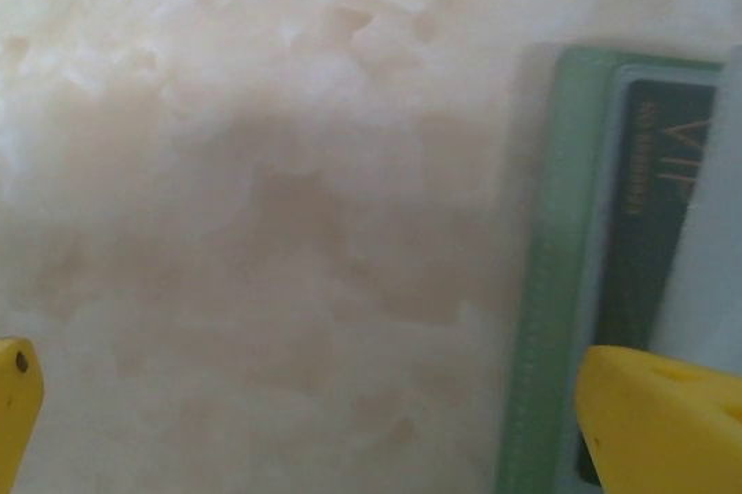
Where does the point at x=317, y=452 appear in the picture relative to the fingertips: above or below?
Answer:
In the picture, the point at x=317, y=452 is below the fingertips.
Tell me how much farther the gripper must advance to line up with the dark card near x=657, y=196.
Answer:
Along the gripper's pointing direction, the dark card near x=657, y=196 lies ahead of the fingertips by 1.2in.
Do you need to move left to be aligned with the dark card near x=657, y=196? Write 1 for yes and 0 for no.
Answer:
0
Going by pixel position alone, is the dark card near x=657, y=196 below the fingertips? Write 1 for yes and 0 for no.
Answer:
0.
